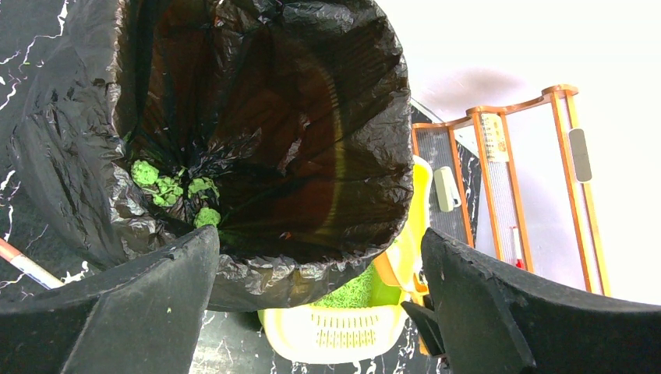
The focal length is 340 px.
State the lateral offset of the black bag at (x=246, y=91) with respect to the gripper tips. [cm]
left: 9.5 centimetres
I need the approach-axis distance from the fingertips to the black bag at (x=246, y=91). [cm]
28.4 centimetres
